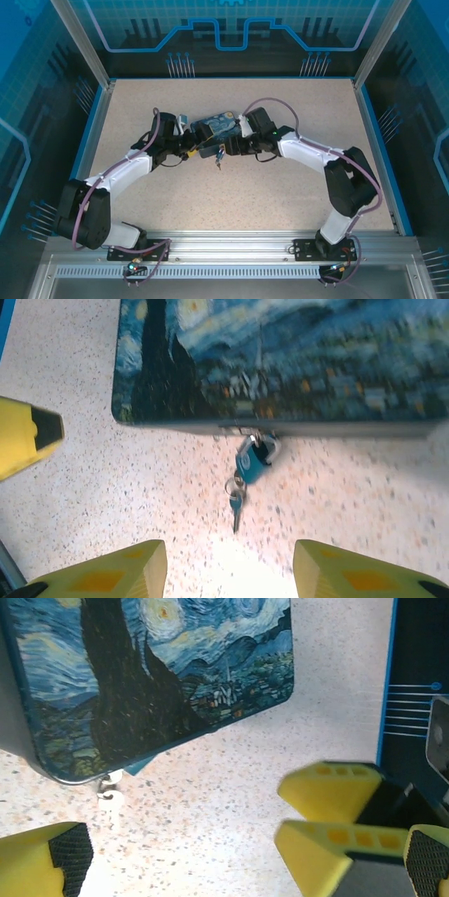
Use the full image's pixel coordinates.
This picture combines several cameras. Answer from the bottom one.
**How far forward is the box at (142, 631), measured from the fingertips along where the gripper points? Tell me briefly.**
Around 67 mm forward.

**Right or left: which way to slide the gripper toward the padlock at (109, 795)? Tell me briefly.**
I'd say left.

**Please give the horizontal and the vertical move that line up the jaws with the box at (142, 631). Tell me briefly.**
44 mm left and 46 mm up.

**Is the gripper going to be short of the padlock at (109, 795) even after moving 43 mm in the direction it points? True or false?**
True.

